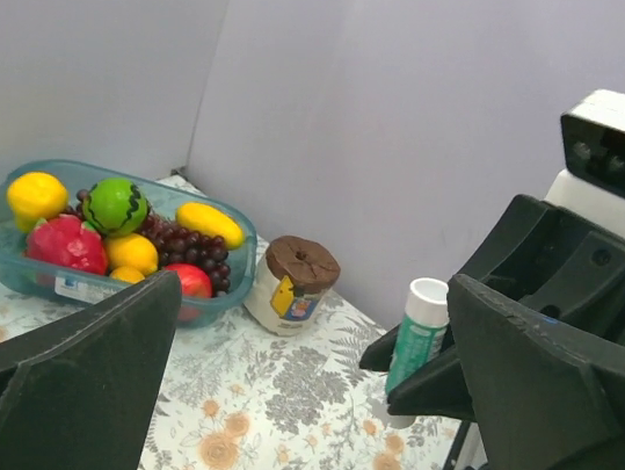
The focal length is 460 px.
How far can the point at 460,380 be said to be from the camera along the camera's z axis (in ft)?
0.653

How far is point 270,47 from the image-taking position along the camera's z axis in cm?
79.9

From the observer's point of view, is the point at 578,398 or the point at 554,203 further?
the point at 554,203

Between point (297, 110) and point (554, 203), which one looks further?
point (297, 110)

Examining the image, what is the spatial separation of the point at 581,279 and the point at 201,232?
0.584 m

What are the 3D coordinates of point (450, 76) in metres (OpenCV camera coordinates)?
(0.201, -0.232, 0.656)

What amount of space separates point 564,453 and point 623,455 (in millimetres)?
16

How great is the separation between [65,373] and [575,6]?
26.58 inches

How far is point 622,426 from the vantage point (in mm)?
65

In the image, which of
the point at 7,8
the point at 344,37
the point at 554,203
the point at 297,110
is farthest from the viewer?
the point at 297,110

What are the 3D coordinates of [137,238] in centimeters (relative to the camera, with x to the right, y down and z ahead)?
(-25.4, 0.5, 66.0)

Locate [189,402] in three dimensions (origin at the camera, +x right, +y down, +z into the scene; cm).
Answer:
(-15.1, 20.5, 56.2)

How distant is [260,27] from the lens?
0.799 metres

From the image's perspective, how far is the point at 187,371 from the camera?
0.596 metres

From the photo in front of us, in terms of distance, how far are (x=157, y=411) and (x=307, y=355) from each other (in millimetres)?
238

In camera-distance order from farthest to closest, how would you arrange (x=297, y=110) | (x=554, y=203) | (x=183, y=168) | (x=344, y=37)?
(x=183, y=168), (x=297, y=110), (x=344, y=37), (x=554, y=203)

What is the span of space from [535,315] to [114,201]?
0.601 m

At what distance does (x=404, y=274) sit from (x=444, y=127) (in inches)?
10.30

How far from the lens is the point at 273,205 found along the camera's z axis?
90.4 centimetres

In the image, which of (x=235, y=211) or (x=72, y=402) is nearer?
(x=72, y=402)

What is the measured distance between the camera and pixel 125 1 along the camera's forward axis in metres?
0.662

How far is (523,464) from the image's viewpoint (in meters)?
0.096

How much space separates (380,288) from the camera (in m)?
0.831
